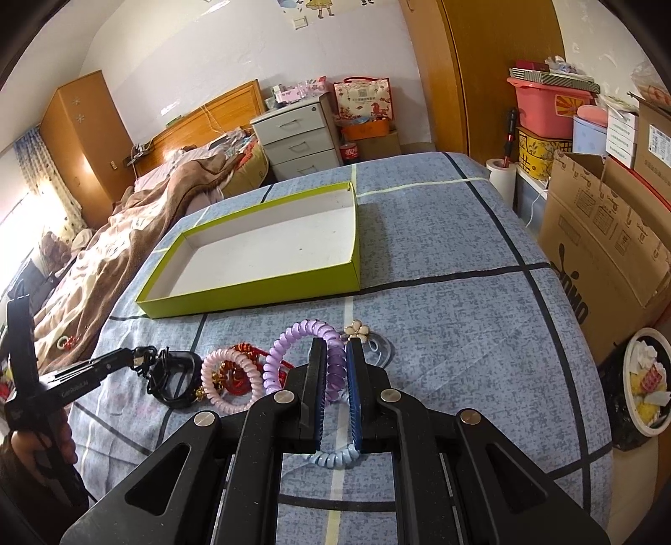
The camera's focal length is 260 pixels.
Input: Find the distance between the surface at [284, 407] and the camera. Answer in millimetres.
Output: I'd say 68 millimetres.
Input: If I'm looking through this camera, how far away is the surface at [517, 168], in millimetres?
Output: It's about 767 millimetres away.
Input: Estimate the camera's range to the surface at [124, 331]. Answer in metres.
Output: Approximately 0.276 metres.
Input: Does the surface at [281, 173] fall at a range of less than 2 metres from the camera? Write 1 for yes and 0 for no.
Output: 1
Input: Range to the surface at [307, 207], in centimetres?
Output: Estimated at 31.9 centimetres.
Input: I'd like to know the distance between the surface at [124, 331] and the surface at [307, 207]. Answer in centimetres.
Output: approx 31.6 centimetres
